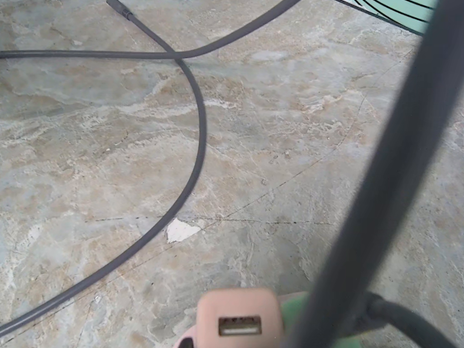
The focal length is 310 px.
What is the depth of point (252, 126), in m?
0.260
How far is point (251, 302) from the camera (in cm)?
9.0
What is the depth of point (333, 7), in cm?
36.4
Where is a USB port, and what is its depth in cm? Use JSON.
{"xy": [231, 325], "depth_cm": 8.7}
